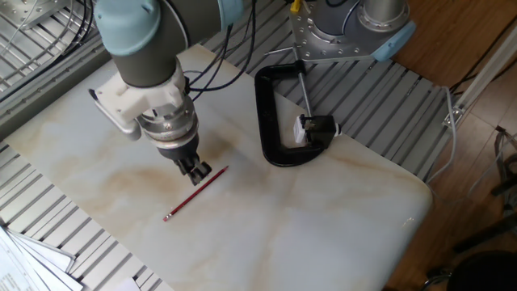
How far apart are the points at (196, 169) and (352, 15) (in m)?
0.541
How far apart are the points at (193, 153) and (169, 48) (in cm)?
22.4
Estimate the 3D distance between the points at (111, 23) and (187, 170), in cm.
32.6
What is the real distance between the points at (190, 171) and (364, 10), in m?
0.517
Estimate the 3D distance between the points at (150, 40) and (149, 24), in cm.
1.9
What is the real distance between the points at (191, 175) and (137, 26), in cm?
33.7
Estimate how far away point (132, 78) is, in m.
0.481
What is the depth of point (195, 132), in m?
0.627
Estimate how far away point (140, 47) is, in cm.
44.0
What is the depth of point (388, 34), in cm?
84.2
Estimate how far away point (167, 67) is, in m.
0.490
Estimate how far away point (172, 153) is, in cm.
62.1
